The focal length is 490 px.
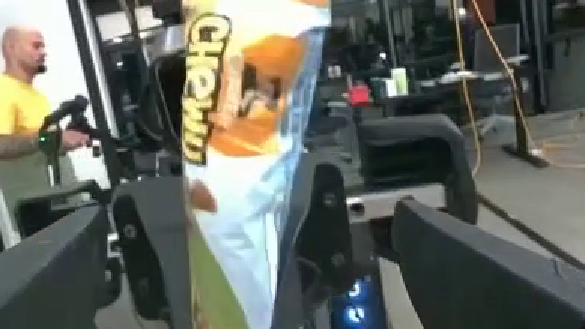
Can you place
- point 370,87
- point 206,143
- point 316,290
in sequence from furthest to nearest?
1. point 370,87
2. point 316,290
3. point 206,143

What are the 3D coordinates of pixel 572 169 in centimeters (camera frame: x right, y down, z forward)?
(220.2, 2.8, 428.5)

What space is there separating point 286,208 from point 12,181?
2175mm

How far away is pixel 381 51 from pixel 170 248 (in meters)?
5.21

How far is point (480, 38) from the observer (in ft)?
15.74

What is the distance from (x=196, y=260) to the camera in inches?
4.52

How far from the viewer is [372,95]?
441.6 centimetres

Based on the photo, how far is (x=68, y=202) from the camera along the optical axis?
19.5cm

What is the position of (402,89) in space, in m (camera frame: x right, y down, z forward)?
(0.919, -0.650, 4.369)

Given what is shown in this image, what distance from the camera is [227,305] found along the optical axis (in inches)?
4.57

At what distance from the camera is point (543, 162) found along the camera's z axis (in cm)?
450.6

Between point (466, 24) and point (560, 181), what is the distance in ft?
6.07

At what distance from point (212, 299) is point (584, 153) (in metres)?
5.07

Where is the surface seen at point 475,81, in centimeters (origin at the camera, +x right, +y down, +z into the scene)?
(163.7, -75.8, 471.2)

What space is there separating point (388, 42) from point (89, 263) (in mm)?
5309

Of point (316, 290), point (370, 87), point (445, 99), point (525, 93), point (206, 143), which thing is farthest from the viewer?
point (525, 93)

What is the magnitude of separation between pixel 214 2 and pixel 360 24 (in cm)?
525.1

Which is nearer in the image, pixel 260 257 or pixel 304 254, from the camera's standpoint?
pixel 260 257

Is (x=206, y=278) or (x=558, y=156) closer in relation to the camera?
(x=206, y=278)

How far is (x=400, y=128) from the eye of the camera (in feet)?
0.66

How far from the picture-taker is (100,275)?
94 millimetres

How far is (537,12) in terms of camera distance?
5.23 metres
